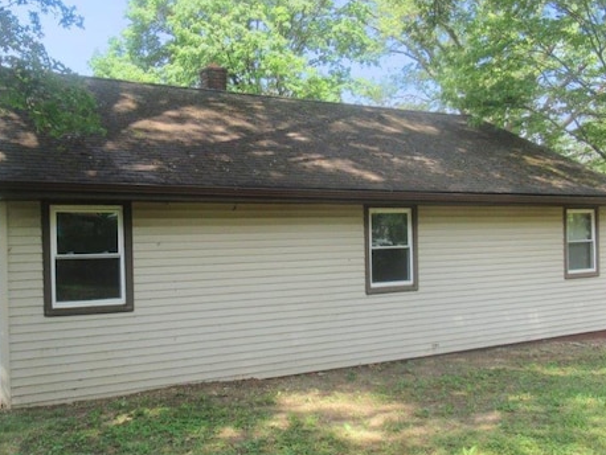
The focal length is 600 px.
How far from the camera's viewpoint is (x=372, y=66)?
84.7 feet

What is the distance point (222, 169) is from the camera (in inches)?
319

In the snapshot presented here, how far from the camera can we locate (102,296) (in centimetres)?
722

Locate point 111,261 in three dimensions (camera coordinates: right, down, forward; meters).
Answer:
(-2.35, 0.42, 7.29)

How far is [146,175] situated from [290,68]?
614 inches

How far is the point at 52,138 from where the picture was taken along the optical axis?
7.54 m

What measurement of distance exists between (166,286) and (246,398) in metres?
1.77

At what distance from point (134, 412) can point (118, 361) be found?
97 centimetres

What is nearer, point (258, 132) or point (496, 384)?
point (496, 384)

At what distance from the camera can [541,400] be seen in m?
6.76

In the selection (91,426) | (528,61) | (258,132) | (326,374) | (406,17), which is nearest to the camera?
(91,426)

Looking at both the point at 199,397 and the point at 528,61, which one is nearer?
the point at 199,397

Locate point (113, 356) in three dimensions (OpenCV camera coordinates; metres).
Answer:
(-2.32, 1.58, 7.22)

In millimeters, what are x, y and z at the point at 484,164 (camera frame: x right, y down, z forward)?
(3410, -1174, 11264)

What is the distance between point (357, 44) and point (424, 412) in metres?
20.4

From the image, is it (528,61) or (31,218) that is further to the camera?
(528,61)

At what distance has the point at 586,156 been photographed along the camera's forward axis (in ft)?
51.4

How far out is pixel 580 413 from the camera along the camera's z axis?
6.14 metres

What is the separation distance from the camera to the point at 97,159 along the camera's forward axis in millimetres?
7400

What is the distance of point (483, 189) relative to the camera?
9.80m

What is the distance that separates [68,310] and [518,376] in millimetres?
5905

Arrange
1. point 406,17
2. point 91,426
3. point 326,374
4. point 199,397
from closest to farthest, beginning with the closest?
point 91,426
point 199,397
point 326,374
point 406,17

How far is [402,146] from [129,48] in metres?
17.2
